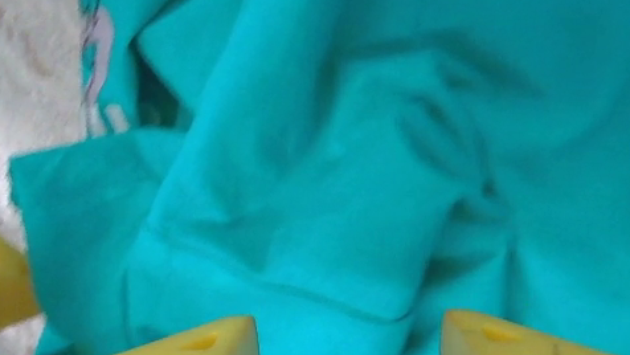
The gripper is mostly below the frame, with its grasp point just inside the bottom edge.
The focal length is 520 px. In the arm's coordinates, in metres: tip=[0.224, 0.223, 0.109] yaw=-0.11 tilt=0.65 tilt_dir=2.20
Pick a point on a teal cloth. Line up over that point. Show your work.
Teal cloth: at (446, 65)
Going straight down, the gripper lands at: (425, 283)
Offset right in the picture ~ -0.001 m
Offset up in the picture ~ 0.059 m
Picture right, in the arm's axes = (cos(yaw), sin(yaw)) = (cos(-0.11), sin(-0.11)) = (0.994, -0.110)
Picture up, in the arm's axes = (-sin(yaw), cos(yaw)) = (0.110, 0.994)
Move = offset right * picture right + offset up * picture up = -0.001 * (0.994, -0.110) + 0.059 * (0.110, 0.994) = (0.005, 0.059) m
New position = tip + move = (0.224, 0.223) + (0.005, 0.059) = (0.229, 0.282) m
Length of the move = sqrt(0.005**2 + 0.059**2) = 0.059 m
Lined up already (within 0.02 m)? 0.059 >= 0.02, so no
